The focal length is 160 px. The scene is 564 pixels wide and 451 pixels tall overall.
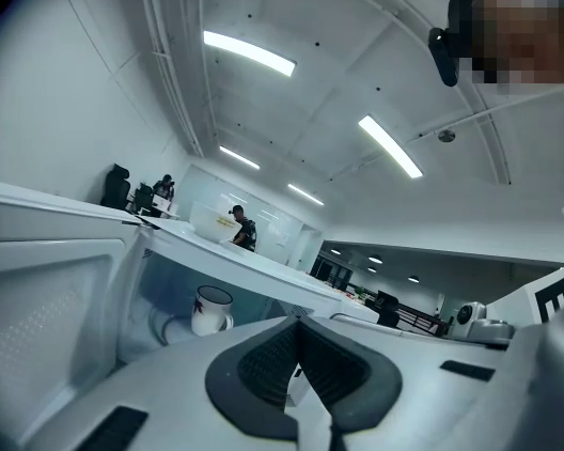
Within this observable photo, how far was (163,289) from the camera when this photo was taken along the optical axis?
1.128ft

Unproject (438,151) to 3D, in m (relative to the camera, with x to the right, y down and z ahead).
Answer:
(2.597, -1.344, 1.911)

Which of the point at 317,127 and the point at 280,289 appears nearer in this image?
the point at 280,289

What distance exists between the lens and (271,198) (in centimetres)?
536.6

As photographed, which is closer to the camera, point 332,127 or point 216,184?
point 332,127

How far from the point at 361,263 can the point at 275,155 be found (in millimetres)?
4773

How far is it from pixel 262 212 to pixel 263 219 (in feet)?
0.817

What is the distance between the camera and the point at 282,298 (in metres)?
0.235

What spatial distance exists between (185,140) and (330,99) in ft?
13.243

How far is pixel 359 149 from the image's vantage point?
317.8 centimetres

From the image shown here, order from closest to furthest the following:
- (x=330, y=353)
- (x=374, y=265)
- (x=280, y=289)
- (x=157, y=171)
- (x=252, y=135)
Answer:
(x=330, y=353) → (x=280, y=289) → (x=157, y=171) → (x=252, y=135) → (x=374, y=265)

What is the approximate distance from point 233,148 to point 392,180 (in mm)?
4844

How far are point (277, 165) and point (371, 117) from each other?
4.097m

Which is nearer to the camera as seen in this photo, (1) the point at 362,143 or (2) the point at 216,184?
(1) the point at 362,143

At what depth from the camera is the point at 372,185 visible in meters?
3.989

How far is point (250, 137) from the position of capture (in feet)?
15.081

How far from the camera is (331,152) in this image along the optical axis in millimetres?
3755

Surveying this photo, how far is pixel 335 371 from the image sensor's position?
2.38 inches

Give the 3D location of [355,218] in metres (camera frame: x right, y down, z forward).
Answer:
(2.120, -0.226, 4.411)

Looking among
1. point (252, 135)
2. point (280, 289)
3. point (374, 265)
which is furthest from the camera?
point (374, 265)

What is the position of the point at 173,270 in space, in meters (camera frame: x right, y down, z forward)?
(-0.287, 0.114, 0.378)

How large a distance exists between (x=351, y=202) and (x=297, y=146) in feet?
7.911

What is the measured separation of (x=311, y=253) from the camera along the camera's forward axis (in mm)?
5331
